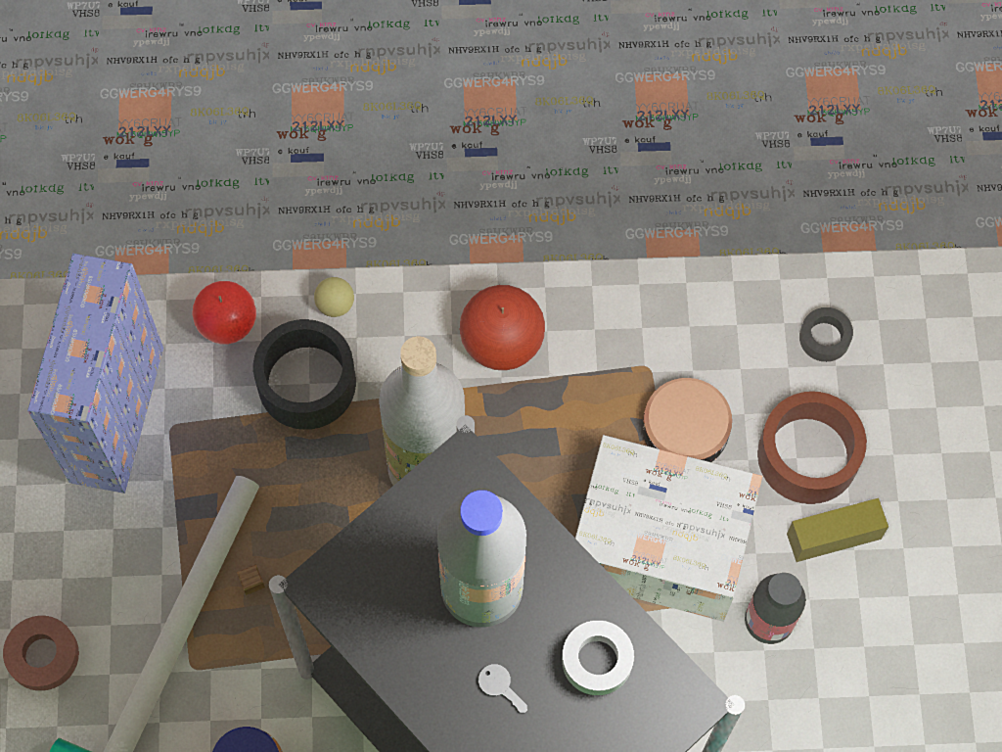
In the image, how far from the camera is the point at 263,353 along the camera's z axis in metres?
2.10

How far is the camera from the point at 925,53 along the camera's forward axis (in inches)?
126.20

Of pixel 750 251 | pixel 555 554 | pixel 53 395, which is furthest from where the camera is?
pixel 750 251

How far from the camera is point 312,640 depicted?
2046 millimetres

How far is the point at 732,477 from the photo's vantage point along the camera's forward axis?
2.01 meters

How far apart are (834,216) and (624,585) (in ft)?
3.99

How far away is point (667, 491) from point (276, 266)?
119.6 centimetres

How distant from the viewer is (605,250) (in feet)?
10.13

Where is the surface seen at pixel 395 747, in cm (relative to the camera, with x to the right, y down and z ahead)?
(-9.7, 34.1, 199.7)

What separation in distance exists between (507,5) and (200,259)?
602 millimetres

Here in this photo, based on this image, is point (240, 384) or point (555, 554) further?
point (240, 384)

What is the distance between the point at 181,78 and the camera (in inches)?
125.24

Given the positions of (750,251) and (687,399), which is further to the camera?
(750,251)

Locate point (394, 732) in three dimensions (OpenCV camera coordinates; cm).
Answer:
(-9.8, 32.9, 200.1)

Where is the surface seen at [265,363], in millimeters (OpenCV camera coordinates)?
(-228, -12, 2104)

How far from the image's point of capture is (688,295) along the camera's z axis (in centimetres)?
217.4

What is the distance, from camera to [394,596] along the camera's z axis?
174.5cm

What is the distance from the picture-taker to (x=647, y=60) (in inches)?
125.90

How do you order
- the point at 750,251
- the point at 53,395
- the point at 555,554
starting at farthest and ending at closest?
the point at 750,251
the point at 53,395
the point at 555,554

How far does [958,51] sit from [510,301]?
4.475 feet

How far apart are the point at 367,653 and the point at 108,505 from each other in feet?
1.52

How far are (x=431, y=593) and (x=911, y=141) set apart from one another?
163.5cm
